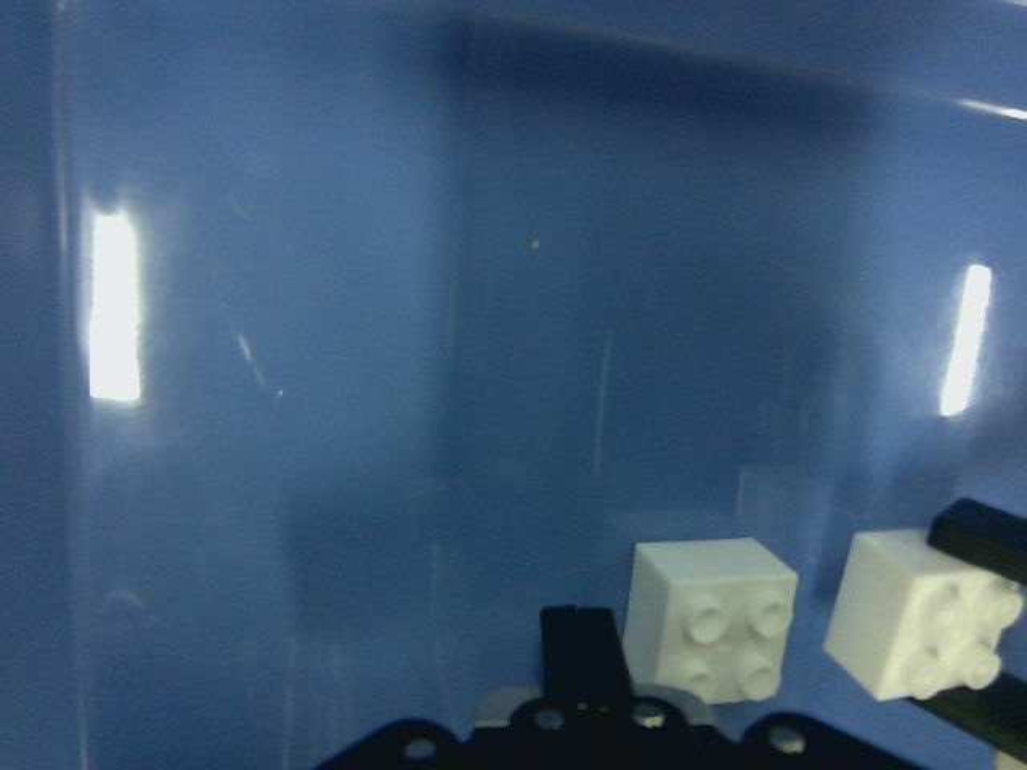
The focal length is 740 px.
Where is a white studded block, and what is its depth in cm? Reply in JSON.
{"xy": [921, 616], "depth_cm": 16.9}
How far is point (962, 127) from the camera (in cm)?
17.5
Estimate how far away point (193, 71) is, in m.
0.132
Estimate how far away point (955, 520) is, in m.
0.174
